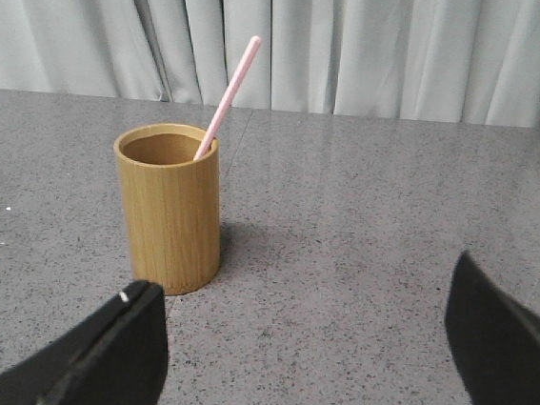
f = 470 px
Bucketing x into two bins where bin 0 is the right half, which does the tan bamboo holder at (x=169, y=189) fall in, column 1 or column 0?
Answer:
column 1
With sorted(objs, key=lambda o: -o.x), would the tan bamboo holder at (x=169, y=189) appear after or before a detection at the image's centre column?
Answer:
after
